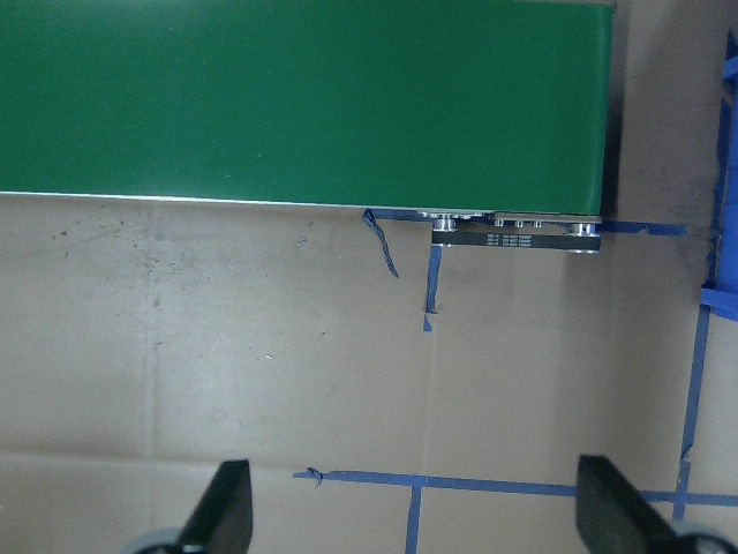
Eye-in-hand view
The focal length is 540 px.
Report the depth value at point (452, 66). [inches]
15.3 inches.

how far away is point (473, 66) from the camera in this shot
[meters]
0.388 meters.

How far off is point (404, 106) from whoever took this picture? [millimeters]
391 millimeters.

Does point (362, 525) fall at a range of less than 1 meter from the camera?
Yes.

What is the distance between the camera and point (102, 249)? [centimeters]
47.4 centimeters.

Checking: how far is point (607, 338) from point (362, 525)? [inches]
10.9 inches.

